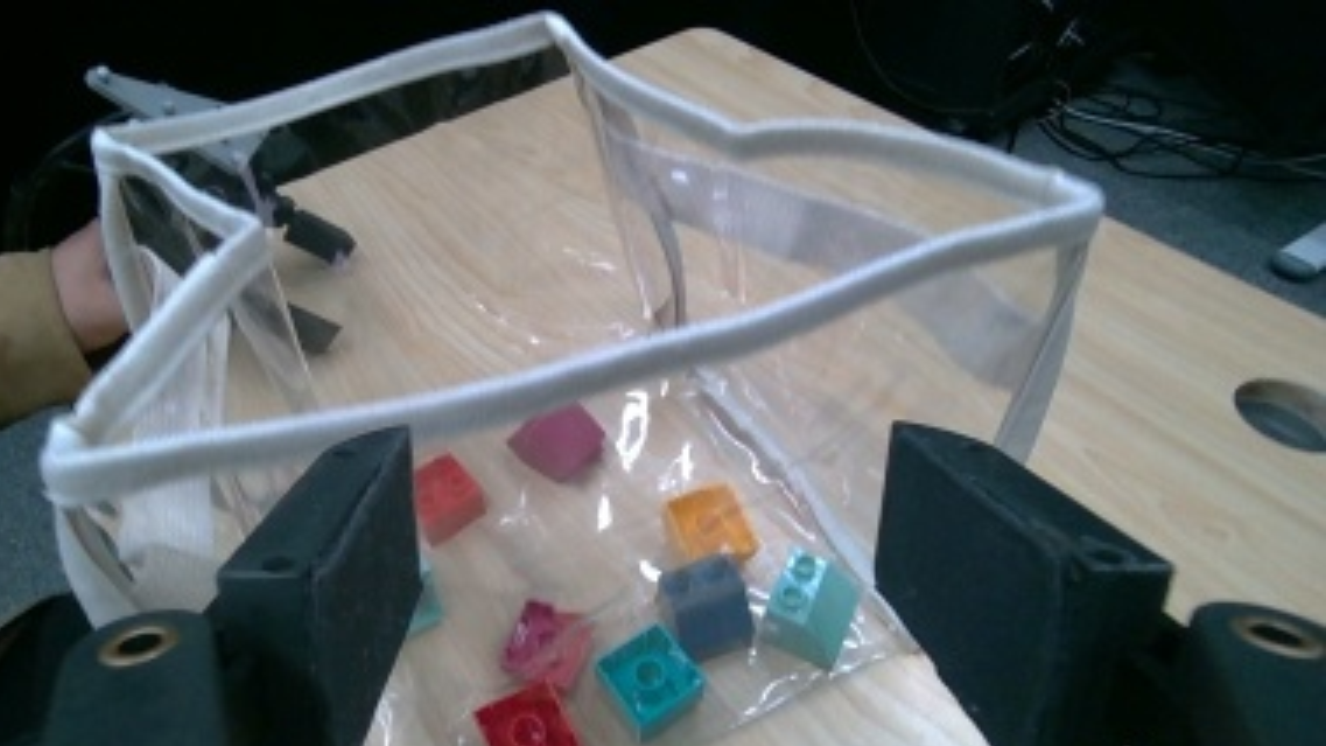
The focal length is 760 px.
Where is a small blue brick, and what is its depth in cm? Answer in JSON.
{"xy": [813, 600], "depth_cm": 29.9}
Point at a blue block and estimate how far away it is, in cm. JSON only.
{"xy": [649, 674], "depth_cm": 29.8}
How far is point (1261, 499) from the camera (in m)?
0.350
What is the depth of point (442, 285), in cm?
48.2
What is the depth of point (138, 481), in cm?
13.3
